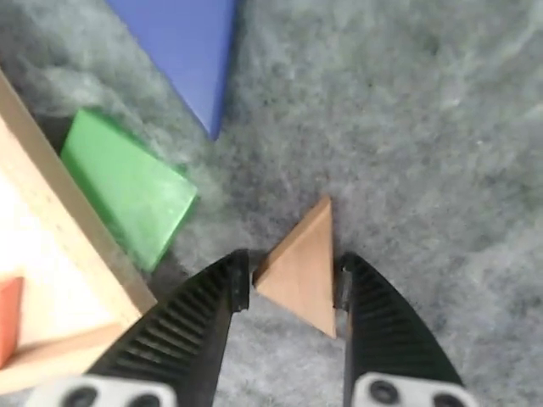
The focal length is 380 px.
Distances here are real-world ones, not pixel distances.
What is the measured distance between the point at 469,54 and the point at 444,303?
0.076 metres

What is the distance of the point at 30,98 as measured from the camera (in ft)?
0.329

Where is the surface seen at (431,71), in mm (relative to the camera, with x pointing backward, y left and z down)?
(-94, -40, -31)

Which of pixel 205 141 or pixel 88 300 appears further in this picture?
pixel 88 300

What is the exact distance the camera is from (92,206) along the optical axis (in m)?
0.107

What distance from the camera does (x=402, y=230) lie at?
4.48 inches

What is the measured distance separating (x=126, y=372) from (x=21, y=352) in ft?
0.294

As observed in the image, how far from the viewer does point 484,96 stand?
9.6 cm

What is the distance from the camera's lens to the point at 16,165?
0.094 meters

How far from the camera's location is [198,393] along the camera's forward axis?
8.1cm

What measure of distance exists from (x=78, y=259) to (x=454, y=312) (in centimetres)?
11.6

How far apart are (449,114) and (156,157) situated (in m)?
0.076

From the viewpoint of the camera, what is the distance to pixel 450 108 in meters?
0.098

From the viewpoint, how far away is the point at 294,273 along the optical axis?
0.115 m

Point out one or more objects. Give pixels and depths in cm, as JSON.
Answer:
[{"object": "plain wooden triangle", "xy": [301, 271], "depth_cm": 11.4}]

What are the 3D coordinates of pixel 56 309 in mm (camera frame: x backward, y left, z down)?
(-134, 73, 38)

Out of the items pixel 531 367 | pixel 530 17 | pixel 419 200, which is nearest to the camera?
pixel 530 17
